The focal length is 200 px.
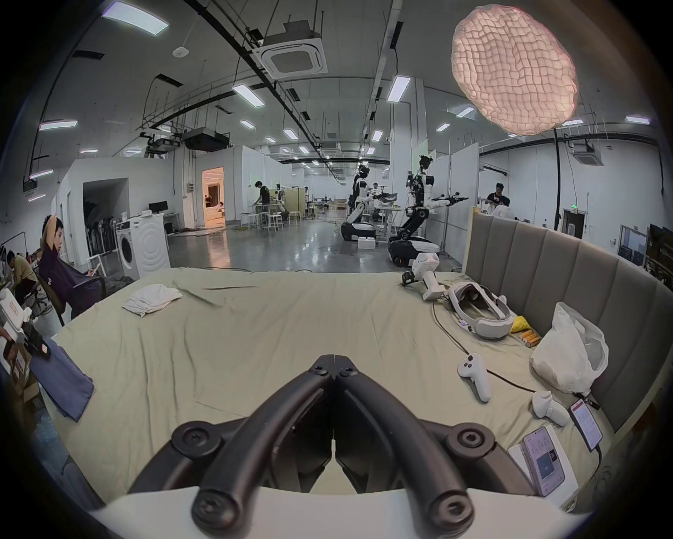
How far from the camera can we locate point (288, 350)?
0.470m

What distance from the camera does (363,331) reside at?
1.829 feet

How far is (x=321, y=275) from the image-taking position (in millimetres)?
968

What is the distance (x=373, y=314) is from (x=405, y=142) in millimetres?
6018

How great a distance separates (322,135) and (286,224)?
3984 mm

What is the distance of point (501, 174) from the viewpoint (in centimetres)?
550.8

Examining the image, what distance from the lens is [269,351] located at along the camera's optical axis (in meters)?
0.461

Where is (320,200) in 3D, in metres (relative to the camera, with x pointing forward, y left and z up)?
(6.603, 0.562, 2.392)

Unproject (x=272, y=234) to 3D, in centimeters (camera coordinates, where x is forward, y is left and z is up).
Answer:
(475.3, 161.3, 88.8)

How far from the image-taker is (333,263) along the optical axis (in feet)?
9.193

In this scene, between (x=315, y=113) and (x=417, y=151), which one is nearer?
(x=417, y=151)

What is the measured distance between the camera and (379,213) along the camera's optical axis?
4125 millimetres

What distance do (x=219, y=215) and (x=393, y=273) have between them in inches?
296.41

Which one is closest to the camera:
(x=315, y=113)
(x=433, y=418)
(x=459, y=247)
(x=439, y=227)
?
(x=433, y=418)

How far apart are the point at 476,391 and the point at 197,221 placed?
27.741 ft

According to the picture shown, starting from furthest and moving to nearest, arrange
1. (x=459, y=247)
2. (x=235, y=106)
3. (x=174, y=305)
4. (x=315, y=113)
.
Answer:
(x=315, y=113) → (x=235, y=106) → (x=459, y=247) → (x=174, y=305)

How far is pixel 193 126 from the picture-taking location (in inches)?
174.71

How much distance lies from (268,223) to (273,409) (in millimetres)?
6015

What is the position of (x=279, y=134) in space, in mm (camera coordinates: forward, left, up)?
(6225, 2155, 5116)

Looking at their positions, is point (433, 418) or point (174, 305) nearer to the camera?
point (433, 418)

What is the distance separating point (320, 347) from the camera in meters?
0.486

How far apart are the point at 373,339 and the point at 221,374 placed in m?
0.402

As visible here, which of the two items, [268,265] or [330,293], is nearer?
[330,293]
